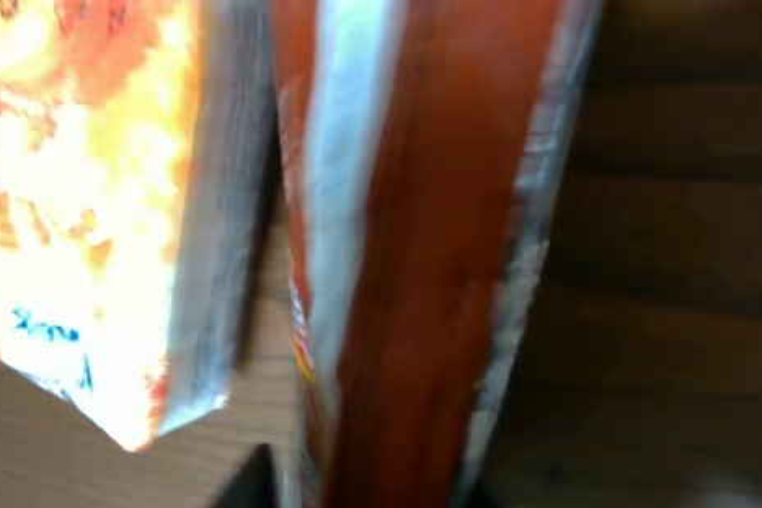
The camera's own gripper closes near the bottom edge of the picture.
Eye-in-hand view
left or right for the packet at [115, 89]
Left
